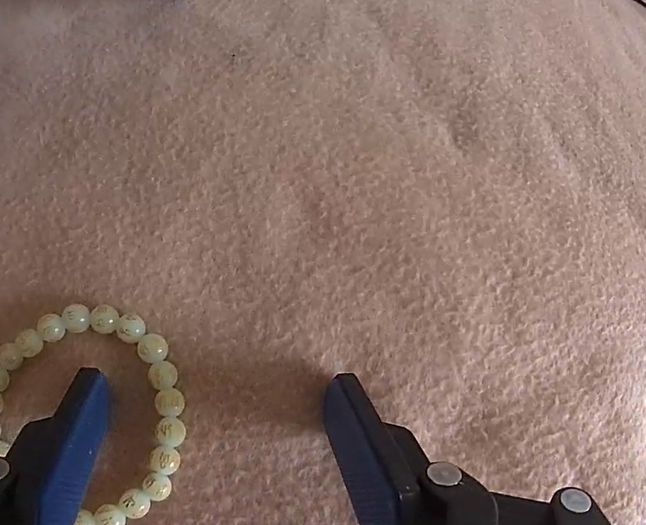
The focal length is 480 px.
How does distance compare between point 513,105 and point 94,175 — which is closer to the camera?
point 94,175

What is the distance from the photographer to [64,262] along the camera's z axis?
121 millimetres

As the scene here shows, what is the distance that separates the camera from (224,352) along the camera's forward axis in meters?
0.12

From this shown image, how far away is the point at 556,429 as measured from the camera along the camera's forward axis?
13.0cm

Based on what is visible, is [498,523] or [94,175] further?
[94,175]

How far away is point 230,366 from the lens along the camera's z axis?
0.395 feet

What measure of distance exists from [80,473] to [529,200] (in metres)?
0.16

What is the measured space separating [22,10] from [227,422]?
19.0cm

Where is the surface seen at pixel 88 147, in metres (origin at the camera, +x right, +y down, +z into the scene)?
(-0.074, -0.037, 0.136)

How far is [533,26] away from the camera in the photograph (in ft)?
0.68

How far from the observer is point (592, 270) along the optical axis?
15.3 centimetres

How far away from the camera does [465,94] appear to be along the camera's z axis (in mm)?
173

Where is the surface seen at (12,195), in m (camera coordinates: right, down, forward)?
(-0.096, -0.021, 0.125)

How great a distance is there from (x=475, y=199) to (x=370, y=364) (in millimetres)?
67

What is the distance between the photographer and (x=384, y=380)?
4.98 inches

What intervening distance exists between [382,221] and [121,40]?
11.9cm

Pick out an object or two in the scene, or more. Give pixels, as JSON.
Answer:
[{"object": "pale green bead bracelet", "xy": [165, 398]}]

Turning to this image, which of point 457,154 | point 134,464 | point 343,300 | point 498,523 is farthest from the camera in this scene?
point 457,154
